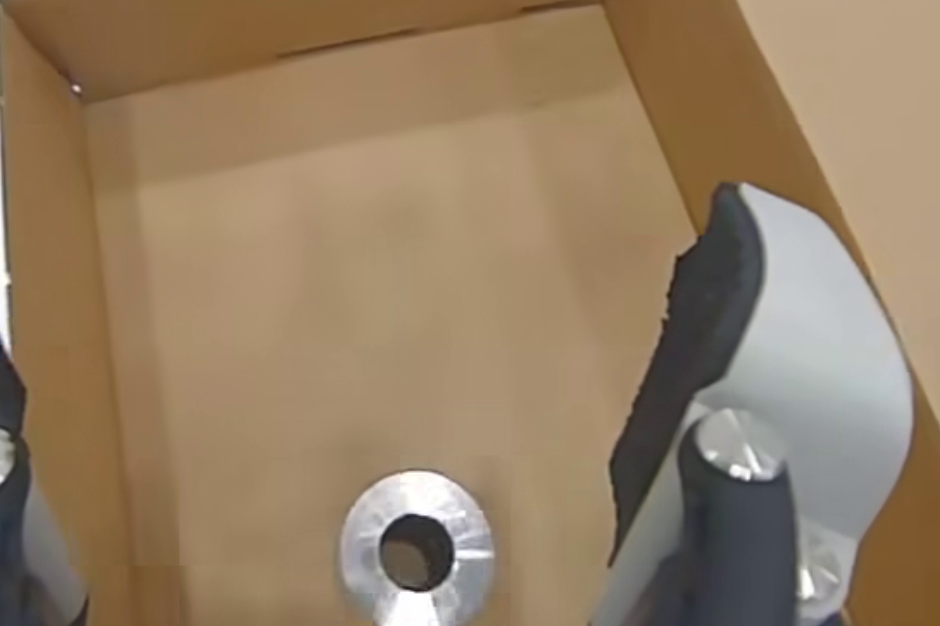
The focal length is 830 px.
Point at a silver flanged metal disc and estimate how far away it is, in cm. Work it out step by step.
Position in the image: (411, 537)
Edges: (360, 497), (475, 612)
Size in the image = sqrt((475 - 360)^2 + (612 - 497)^2) = 163 px
Physical size: about 3.8 cm
Distance = focal length * physical size / size in the image = 830 * 3.8 / 163 = 19.3 cm
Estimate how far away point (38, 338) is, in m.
0.220
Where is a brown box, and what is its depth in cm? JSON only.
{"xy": [357, 195], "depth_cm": 28.9}
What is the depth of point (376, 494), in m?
0.203
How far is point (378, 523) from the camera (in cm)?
20.0
